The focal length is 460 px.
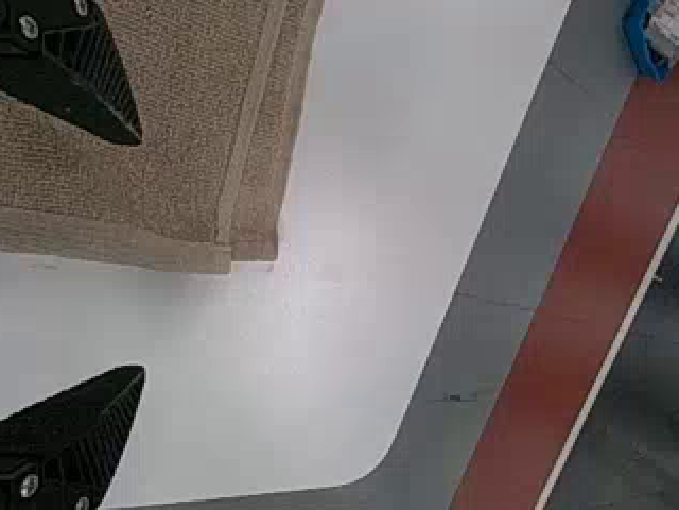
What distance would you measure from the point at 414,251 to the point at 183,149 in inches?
6.74

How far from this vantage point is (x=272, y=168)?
0.807 feet

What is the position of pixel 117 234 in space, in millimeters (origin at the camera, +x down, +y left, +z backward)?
(-9, 104, -212)

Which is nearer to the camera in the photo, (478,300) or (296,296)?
(296,296)

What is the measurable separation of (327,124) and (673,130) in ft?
8.042

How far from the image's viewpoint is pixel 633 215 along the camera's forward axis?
7.099ft

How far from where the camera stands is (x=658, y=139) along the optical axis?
6.795 feet

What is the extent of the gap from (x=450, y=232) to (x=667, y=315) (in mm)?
3080

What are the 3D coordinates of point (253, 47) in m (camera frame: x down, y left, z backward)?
(-0.100, 0.042, -0.221)

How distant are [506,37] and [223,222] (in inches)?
8.79

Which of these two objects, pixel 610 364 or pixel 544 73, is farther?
pixel 610 364

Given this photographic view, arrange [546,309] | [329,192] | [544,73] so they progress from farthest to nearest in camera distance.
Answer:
[546,309], [544,73], [329,192]

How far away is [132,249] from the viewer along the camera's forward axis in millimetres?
217

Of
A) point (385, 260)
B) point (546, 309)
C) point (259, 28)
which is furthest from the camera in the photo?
point (546, 309)

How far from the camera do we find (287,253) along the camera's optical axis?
26.9cm

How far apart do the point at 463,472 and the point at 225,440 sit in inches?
81.05

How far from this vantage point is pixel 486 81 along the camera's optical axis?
31.1cm

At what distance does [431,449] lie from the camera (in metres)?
1.863

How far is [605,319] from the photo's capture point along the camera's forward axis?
92.04 inches

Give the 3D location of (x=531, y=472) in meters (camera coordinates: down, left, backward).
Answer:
(1.141, -1.005, -2.439)

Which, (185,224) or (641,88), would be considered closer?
(185,224)

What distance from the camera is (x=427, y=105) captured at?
0.290 meters

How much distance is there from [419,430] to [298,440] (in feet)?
5.208
